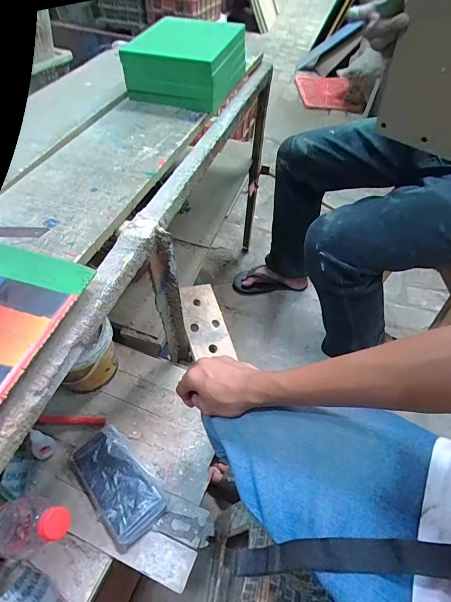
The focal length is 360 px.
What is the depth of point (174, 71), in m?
0.647
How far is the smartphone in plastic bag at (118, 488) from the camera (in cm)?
55.2
